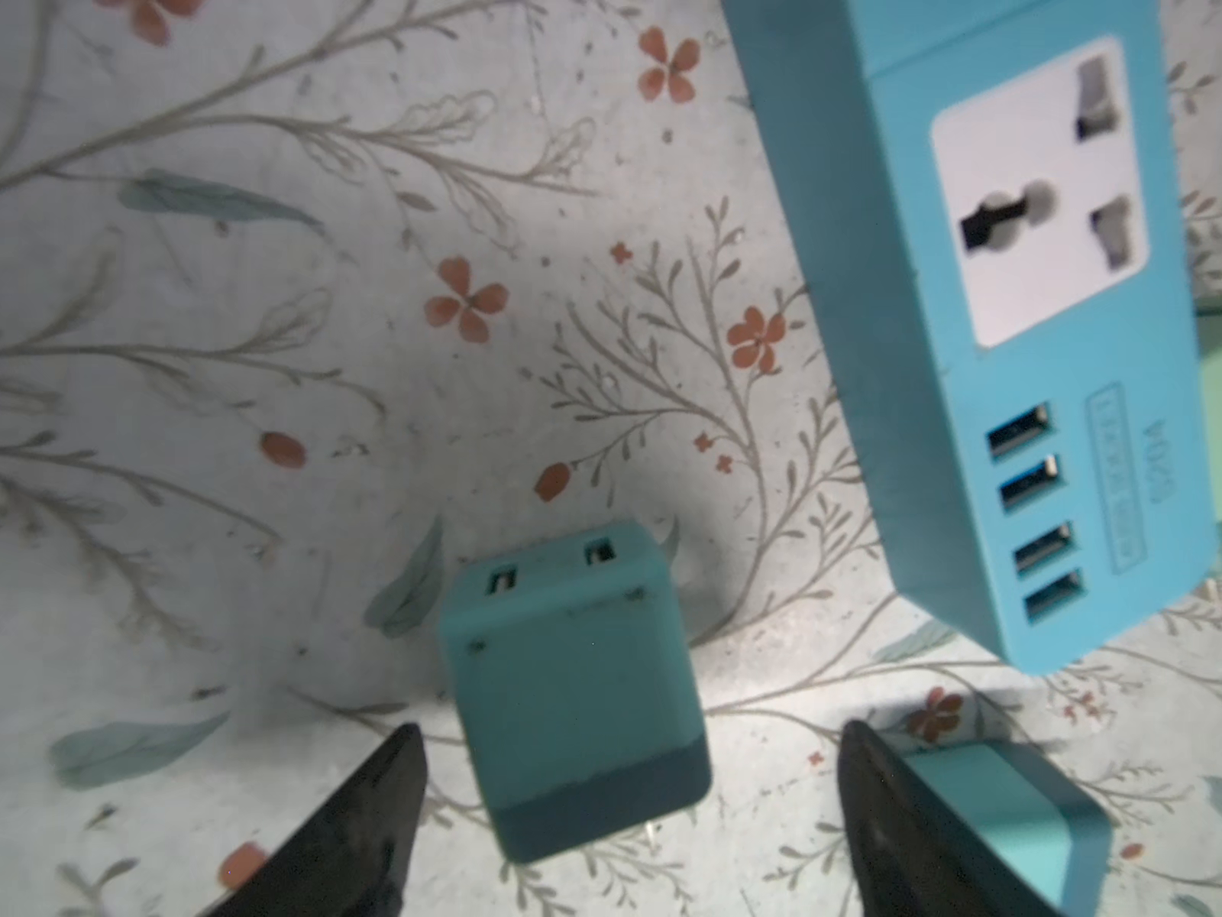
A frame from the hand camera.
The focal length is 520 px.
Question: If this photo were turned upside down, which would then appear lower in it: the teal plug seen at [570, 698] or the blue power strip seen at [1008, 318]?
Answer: the blue power strip

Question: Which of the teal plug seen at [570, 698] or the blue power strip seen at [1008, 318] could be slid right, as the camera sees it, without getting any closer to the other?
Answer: the blue power strip

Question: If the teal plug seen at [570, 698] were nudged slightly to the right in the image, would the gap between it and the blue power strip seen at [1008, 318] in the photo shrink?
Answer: yes

